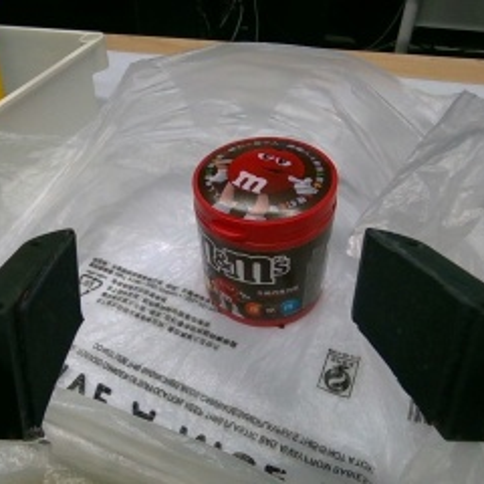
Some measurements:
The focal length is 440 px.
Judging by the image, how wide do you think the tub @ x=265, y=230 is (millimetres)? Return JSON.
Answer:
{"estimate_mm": 57}
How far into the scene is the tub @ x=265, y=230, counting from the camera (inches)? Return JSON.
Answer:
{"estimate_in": 7.0}
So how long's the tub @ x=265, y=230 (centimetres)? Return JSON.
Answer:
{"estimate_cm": 9.3}
